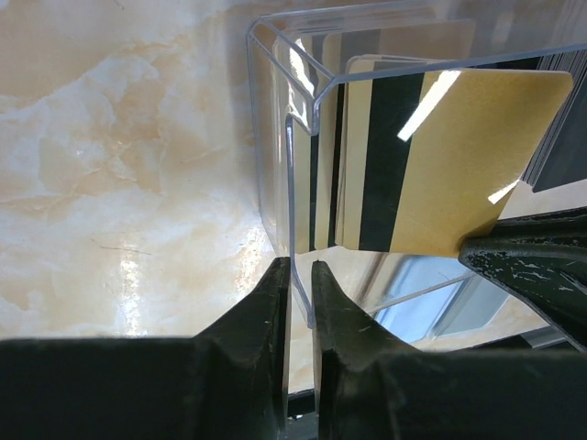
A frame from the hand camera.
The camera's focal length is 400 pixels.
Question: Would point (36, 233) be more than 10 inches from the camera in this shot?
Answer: No

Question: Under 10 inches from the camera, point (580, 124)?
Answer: Yes

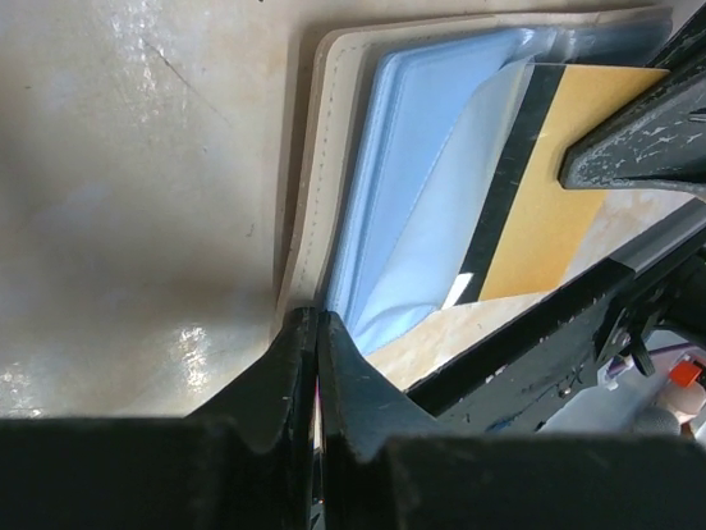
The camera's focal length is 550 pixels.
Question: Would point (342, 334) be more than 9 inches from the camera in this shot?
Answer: No

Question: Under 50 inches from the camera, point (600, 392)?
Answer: Yes

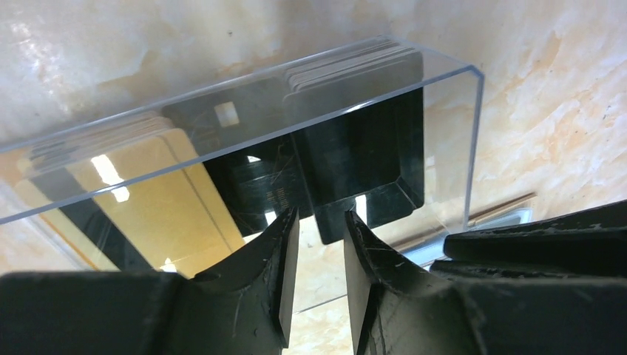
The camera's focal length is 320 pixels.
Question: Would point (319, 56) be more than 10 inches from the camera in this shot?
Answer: No

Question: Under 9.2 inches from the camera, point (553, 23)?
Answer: Yes

